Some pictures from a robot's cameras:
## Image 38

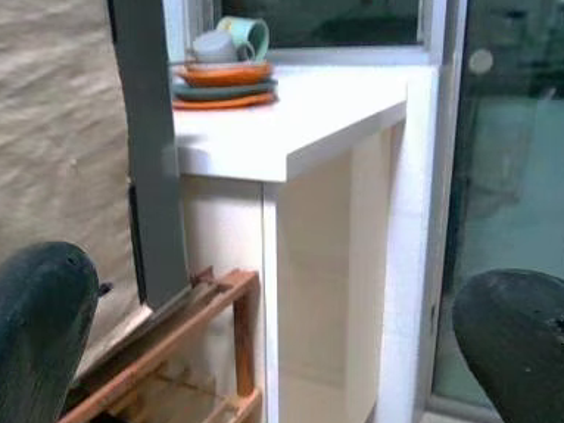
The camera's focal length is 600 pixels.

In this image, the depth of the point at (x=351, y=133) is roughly 0.819 meters.
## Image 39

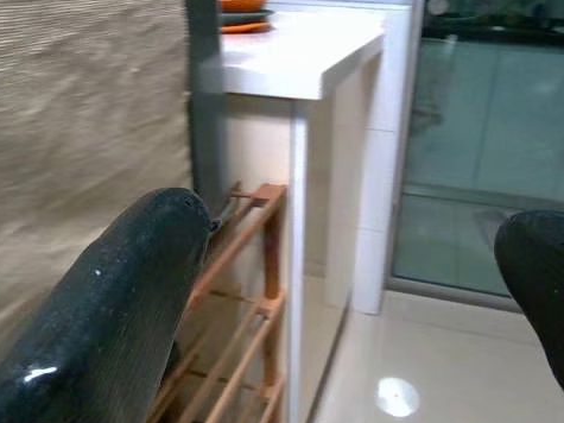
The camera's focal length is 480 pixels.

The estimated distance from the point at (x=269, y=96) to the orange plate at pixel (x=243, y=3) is 0.342 meters.
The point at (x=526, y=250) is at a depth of 0.086 meters.
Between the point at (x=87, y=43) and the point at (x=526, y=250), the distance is 0.282 meters.
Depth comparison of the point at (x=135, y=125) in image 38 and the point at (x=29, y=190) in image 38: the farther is the point at (x=135, y=125) in image 38.
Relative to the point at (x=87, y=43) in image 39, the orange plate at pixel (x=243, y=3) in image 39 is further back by 0.563 meters.
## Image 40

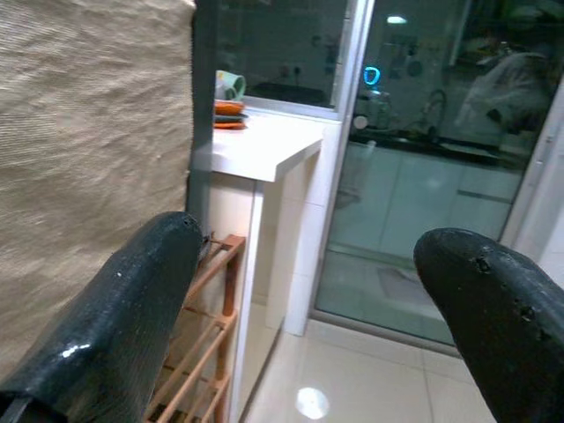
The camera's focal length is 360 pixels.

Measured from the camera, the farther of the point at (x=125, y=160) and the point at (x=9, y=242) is the point at (x=125, y=160).
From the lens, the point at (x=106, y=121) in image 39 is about 0.315 meters away.
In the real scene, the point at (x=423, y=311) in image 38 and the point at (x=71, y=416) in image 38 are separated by 0.792 meters, point to point.
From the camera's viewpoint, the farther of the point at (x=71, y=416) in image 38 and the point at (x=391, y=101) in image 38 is the point at (x=391, y=101) in image 38.
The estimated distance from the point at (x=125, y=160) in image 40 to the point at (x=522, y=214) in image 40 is 1.119 meters.
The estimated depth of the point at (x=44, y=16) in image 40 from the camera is 0.231 meters.
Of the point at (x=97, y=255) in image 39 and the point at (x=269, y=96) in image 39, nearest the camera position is the point at (x=97, y=255) in image 39.
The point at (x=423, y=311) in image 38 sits 1.131 meters from the camera.
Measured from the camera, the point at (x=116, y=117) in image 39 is 0.323 meters away.
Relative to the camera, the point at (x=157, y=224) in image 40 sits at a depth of 0.085 meters.
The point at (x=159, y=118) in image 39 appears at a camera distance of 0.374 meters.
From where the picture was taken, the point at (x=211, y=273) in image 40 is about 0.559 meters away.
